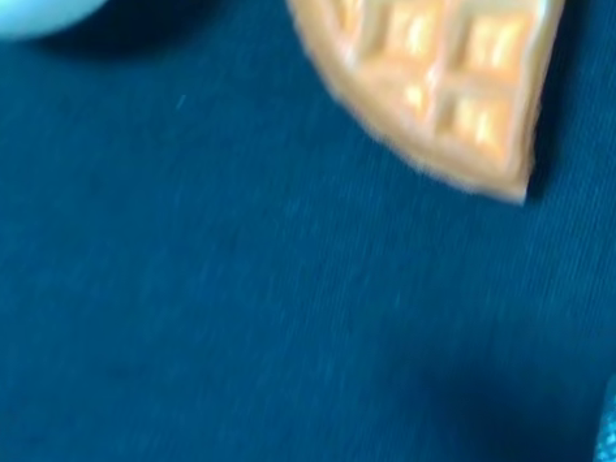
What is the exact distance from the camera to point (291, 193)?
259 mm

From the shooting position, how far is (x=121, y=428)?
276mm

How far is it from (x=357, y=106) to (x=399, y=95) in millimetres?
15

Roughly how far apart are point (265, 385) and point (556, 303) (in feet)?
0.327

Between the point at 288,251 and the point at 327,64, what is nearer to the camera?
the point at 327,64

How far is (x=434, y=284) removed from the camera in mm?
262

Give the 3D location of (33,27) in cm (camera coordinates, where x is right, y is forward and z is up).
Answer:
(-7.4, 21.4, 5.5)

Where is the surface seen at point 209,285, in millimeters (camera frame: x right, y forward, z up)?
(-33, 266, -18)

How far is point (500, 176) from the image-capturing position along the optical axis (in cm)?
23.0

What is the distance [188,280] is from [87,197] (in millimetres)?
43

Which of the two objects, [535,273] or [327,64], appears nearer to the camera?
[327,64]

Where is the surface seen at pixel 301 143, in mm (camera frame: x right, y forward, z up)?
(-2, 256, 28)

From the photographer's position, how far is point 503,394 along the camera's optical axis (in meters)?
0.268

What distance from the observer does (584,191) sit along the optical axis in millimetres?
254

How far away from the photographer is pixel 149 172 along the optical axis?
259 mm

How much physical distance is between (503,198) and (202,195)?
0.318ft

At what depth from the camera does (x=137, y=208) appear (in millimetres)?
262

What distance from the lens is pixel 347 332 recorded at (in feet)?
0.874

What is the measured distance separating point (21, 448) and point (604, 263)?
208 mm

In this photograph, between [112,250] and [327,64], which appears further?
[112,250]

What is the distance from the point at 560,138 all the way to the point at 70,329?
17.3cm
